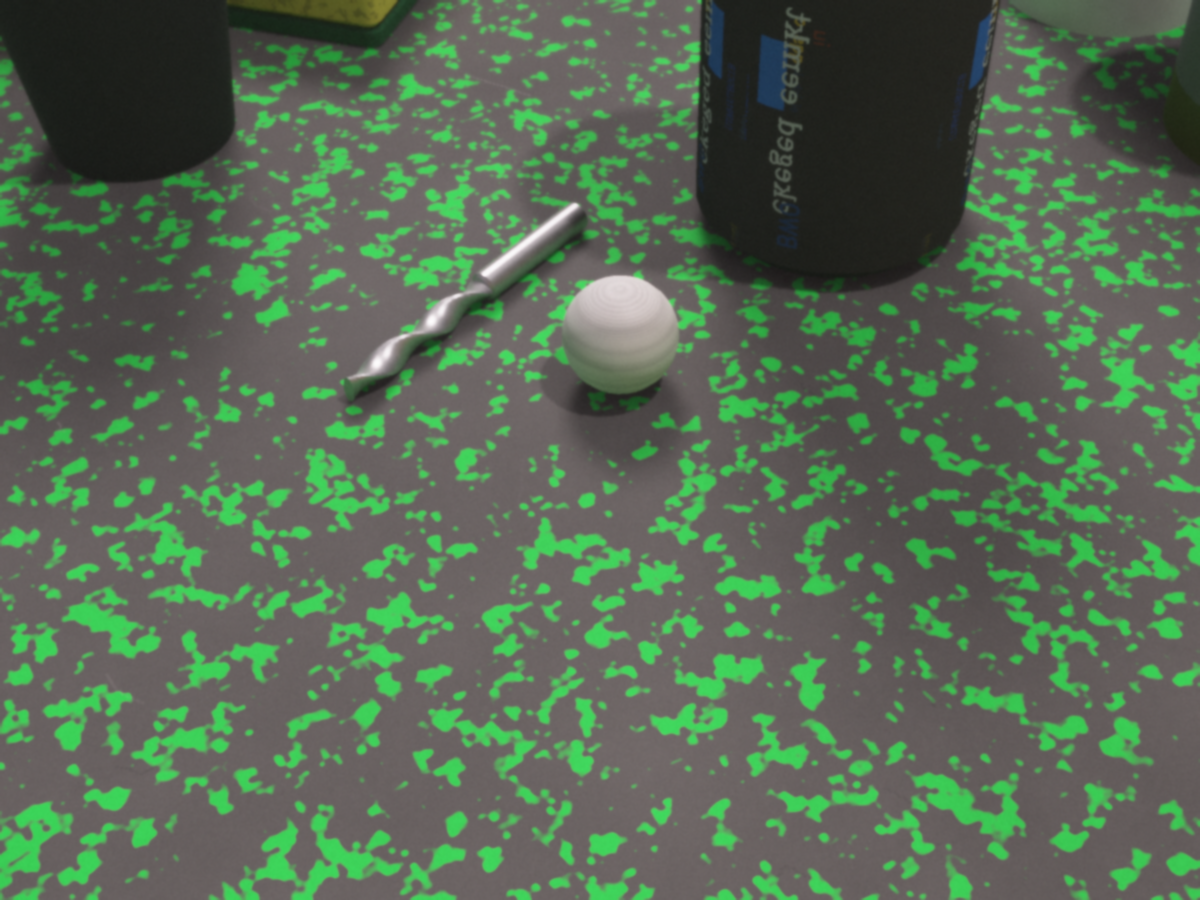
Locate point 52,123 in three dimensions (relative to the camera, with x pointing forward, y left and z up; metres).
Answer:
(0.408, 0.139, 0.083)

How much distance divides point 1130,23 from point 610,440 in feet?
0.72

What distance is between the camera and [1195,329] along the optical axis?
1.207ft

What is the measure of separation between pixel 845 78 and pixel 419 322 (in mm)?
109

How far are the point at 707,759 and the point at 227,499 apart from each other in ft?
0.38

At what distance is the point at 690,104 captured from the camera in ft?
1.44

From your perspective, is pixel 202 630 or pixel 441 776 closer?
pixel 441 776

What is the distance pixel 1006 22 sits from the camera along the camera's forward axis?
1.530 feet

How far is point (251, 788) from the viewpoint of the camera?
0.933 ft

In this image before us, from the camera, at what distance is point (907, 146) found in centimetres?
35.3

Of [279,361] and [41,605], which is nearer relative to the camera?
[41,605]

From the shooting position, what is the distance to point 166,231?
1.318 feet

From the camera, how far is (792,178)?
1.181ft

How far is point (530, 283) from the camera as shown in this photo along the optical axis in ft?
1.26

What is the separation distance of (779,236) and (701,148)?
0.03m

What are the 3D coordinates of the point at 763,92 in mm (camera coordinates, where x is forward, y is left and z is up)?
(349, -35, 78)

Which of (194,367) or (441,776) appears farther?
(194,367)
